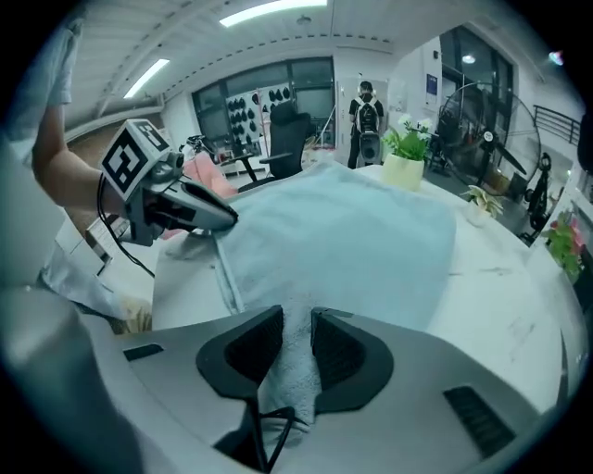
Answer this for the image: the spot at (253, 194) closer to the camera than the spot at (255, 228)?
no
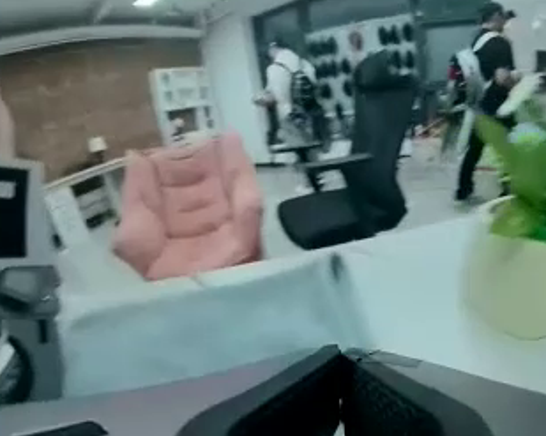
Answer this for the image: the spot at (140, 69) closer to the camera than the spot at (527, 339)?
no
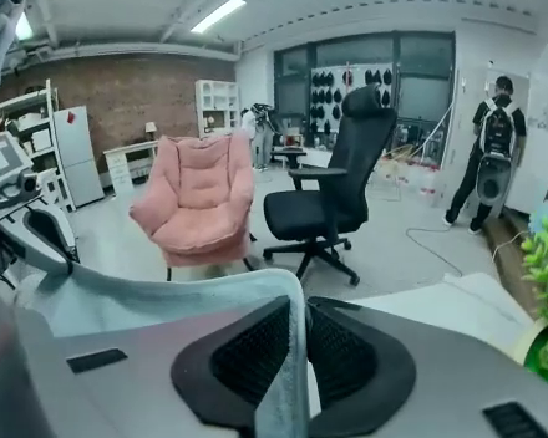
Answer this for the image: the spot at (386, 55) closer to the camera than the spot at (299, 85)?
yes
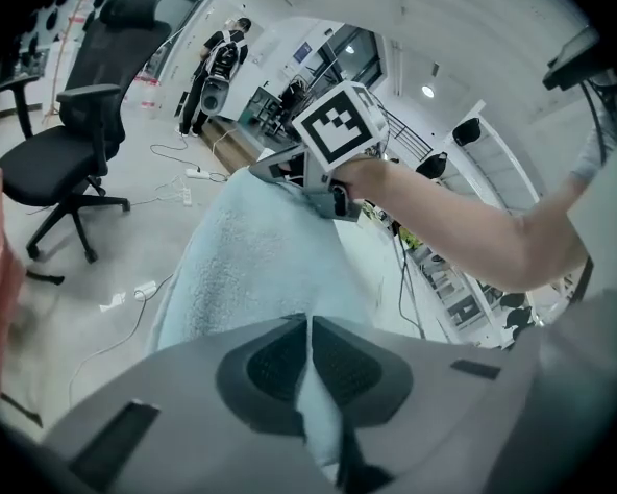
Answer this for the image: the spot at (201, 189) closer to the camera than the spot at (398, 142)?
yes
